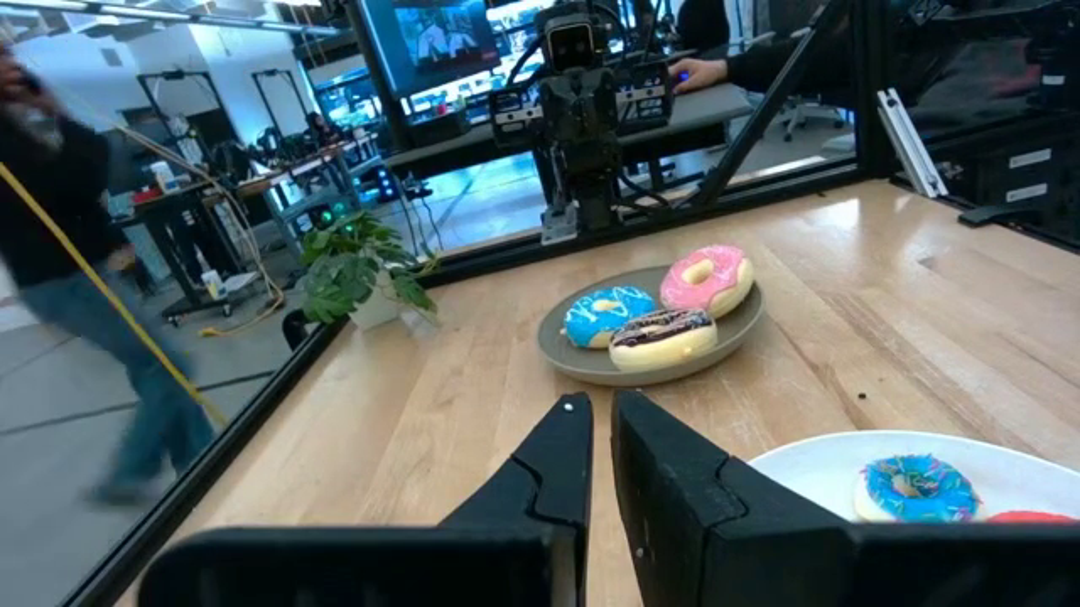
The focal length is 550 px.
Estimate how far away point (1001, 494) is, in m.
0.236
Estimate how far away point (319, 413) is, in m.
0.535
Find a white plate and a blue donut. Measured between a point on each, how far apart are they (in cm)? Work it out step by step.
White plate: pixel (1021, 483), depth ≈ 23.7 cm
Blue donut: pixel (616, 304), depth ≈ 47.6 cm
Offset in the image plane ≈ 16.8 cm
Depth offset = 47.6 − 23.7 = 23.9 cm
Total distance = √(offset in the image plane² + depth offset²) = √(16.8² + 23.9²) = 29.2 cm
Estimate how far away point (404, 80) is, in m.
1.217
